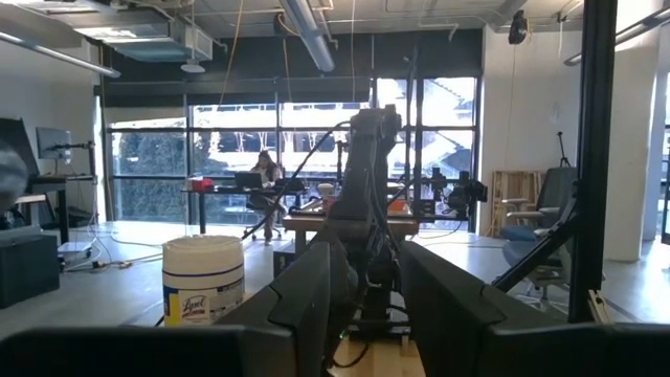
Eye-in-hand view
Could you work out how far sideways the hand must move to line up with the tub at (204, 276)?

left: 17.9 cm

40 cm forward along the gripper axis — would that still leave it short of the tub at (204, 276)? Write 1 for yes and 0 for no.

0

End effector frame, image vertical: up or down toward the tub at (204, 276)?

down

